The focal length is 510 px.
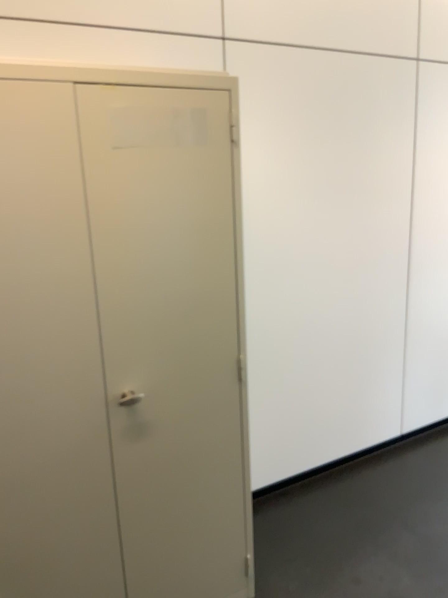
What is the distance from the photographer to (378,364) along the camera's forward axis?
282cm

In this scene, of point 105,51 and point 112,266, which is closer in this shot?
point 112,266

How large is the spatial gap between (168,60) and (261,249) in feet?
2.86

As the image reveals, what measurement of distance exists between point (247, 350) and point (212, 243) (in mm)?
871

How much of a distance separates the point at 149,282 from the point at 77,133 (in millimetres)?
465

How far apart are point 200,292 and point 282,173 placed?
917 millimetres

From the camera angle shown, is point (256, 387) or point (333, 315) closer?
point (256, 387)

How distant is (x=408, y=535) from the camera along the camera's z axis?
2.26m

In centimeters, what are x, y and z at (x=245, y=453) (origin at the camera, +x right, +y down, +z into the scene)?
(8, 61, 192)

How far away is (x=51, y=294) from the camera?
1394 mm

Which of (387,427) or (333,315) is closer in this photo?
(333,315)

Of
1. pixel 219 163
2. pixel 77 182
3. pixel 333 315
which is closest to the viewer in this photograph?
pixel 77 182

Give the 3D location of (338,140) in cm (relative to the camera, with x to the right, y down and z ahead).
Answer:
(55, -72, 241)

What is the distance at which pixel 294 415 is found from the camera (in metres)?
2.58

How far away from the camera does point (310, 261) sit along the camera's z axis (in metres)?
2.45

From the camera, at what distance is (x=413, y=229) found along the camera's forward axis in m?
2.76

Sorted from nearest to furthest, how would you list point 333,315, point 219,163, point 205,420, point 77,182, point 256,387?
1. point 77,182
2. point 219,163
3. point 205,420
4. point 256,387
5. point 333,315

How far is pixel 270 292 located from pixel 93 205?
115 cm

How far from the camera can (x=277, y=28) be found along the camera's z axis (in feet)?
7.05

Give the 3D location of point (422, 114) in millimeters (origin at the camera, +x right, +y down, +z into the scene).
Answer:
(1042, -930, 2643)

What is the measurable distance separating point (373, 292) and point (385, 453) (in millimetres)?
957

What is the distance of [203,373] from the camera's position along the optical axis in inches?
66.0

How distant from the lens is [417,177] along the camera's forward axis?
8.87 feet
